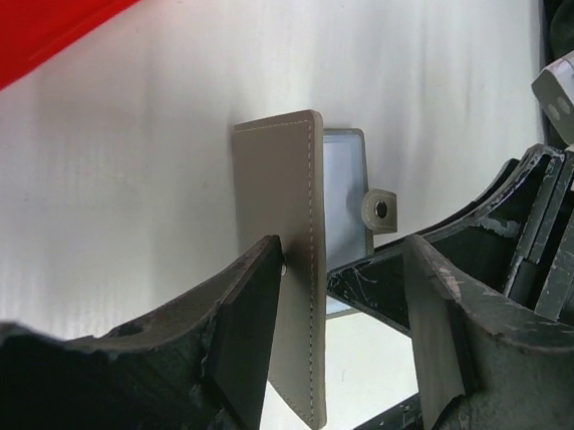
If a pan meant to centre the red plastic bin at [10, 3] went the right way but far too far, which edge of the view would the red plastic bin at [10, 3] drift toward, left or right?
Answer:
right
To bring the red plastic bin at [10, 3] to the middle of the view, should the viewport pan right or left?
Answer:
left
